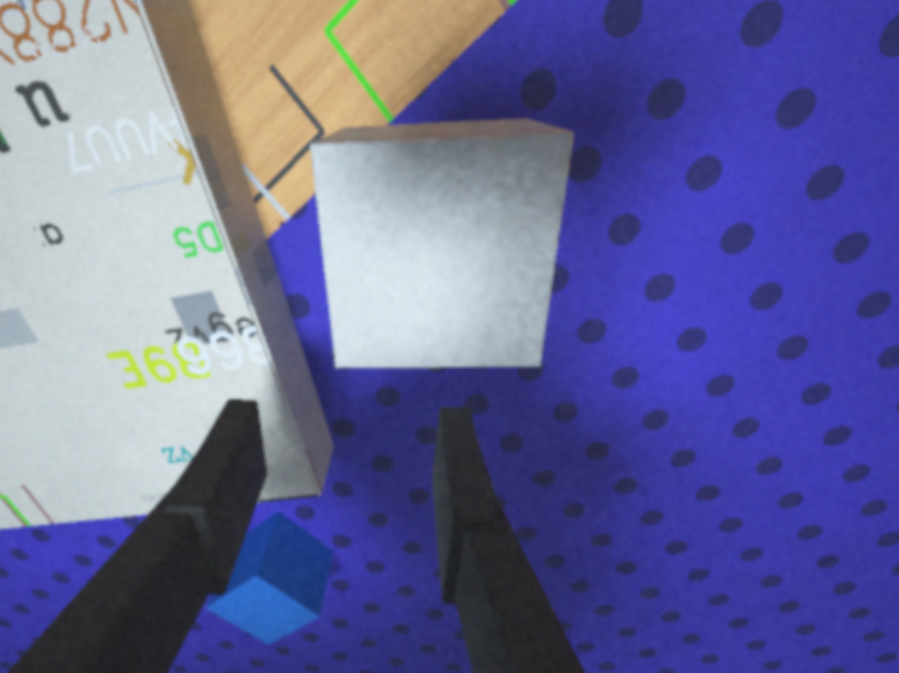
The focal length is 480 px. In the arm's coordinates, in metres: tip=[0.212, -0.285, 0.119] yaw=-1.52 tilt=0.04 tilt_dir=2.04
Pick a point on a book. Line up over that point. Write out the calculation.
Book: pixel (25, 232)
Where the gripper would land: (369, 344)
Gap right in the picture: about -0.088 m
Gap up in the picture: about 0.043 m
Picture right, in the arm's axes = (cos(yaw), sin(yaw)) = (cos(-1.52), sin(-1.52)) = (0.051, -0.999)
Picture up, in the arm's axes = (-sin(yaw), cos(yaw)) = (0.999, 0.051)
Move = gap right * picture right + gap up * picture up = -0.088 * (0.051, -0.999) + 0.043 * (0.999, 0.051) = (0.038, 0.090) m
Goal = tip + move = (0.212, -0.285) + (0.038, 0.090) = (0.250, -0.195) m
Length of the move = sqrt(0.038^2 + 0.090^2) = 0.098 m
Lined up before moving (within 0.02 m)? 0.098 >= 0.02, so no
